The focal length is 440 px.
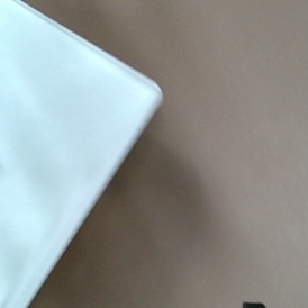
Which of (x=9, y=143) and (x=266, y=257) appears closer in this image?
(x=9, y=143)

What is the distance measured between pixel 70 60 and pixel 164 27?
0.098m

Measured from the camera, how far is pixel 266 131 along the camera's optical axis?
343 mm

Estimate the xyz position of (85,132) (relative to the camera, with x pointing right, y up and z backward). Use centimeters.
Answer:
(-4.6, 1.5, -29.6)

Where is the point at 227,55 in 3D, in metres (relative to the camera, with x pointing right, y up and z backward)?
(0.059, 0.079, -0.350)

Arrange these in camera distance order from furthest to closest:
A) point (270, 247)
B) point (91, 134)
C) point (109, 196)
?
point (109, 196) > point (270, 247) > point (91, 134)

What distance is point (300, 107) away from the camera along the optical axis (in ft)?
1.114

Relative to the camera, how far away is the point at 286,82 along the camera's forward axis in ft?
1.122

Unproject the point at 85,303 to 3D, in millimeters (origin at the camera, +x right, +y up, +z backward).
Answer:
(-57, -127, -365)

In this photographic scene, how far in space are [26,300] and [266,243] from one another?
183 mm

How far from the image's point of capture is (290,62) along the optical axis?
1.121ft

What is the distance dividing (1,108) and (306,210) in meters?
0.240

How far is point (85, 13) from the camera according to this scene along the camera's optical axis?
1.216 ft

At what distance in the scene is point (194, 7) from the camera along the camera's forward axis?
35.5 cm

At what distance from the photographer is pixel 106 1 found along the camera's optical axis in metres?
0.368

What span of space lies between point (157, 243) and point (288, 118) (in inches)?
5.69

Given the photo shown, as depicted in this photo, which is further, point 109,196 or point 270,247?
point 109,196

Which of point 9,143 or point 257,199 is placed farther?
point 257,199

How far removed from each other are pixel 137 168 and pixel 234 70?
111mm

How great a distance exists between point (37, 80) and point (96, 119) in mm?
51

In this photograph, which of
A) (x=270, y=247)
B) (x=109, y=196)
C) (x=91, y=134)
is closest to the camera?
(x=91, y=134)

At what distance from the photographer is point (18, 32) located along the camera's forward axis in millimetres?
306

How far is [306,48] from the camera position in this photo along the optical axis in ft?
1.115
